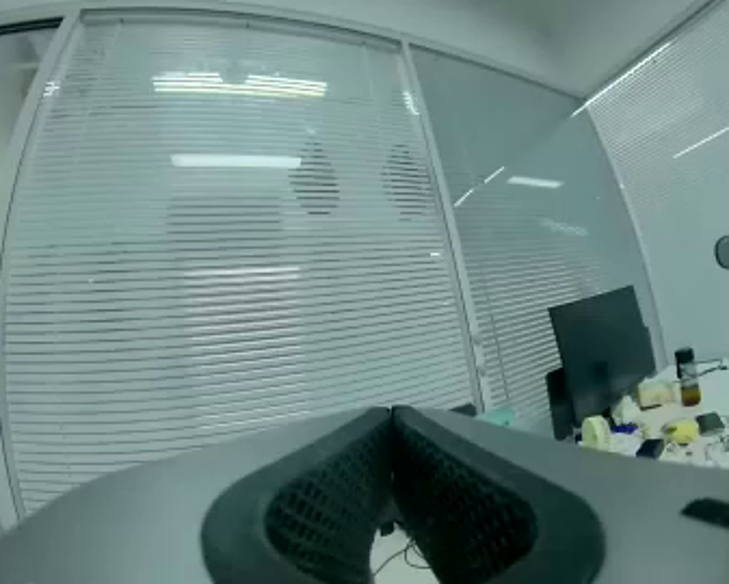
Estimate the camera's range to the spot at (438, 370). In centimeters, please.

around 98.6cm

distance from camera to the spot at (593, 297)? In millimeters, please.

around 1095mm

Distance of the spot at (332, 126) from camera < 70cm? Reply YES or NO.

NO

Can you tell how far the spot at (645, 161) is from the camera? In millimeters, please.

around 1393mm

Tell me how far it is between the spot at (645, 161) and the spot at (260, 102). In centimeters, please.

around 202.3cm

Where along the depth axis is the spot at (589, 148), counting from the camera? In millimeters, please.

around 1550mm

